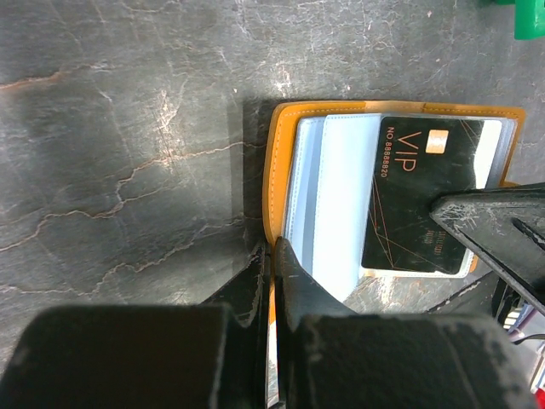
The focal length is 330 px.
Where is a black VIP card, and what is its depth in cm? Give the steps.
Pixel: (424, 153)
Opposite edges: (411, 270), (433, 118)
Apparent size = sqrt((433 - 411)^2 + (270 - 118)^2) = 154 px
Physical size ≈ 8.3 cm
Depth = focal length * physical size / apparent size = 330 * 8.3 / 154 = 17.8 cm
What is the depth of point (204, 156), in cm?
12.3
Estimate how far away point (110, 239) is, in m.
0.112
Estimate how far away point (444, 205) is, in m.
0.164
